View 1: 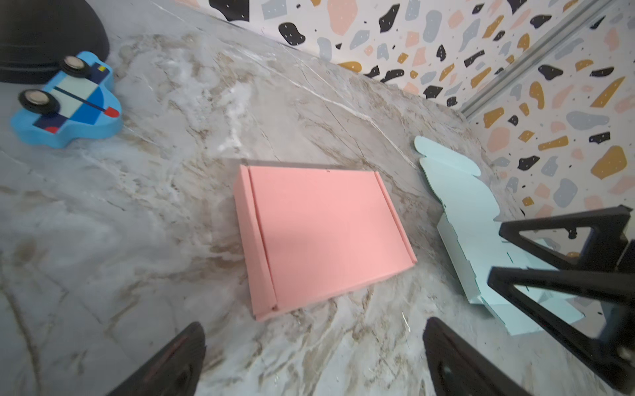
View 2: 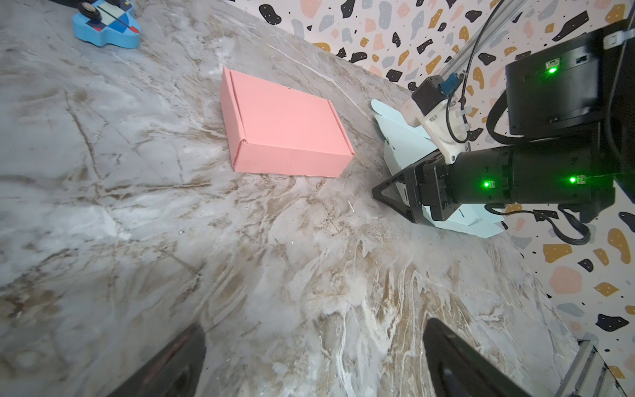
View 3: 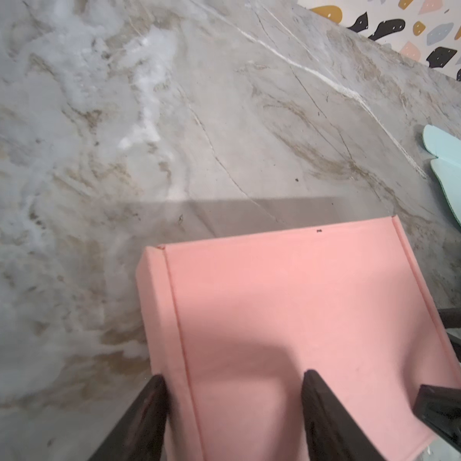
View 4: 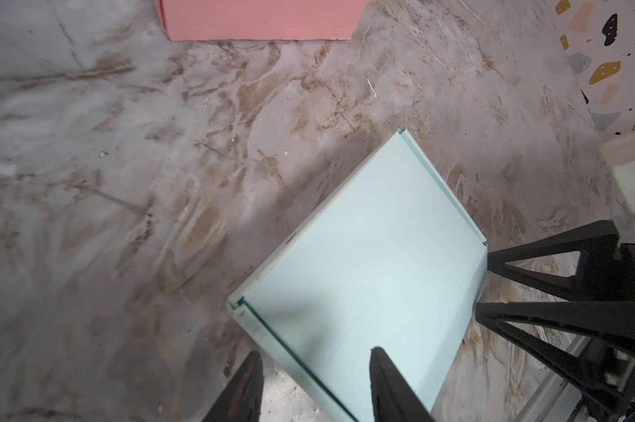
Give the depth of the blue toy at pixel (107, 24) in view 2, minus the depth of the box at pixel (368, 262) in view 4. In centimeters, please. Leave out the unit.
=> 9.1
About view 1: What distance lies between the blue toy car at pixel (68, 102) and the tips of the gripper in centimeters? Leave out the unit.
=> 21.6
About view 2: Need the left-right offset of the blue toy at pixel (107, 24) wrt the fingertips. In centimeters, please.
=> 20.7 to the left
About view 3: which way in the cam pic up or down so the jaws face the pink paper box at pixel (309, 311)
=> up
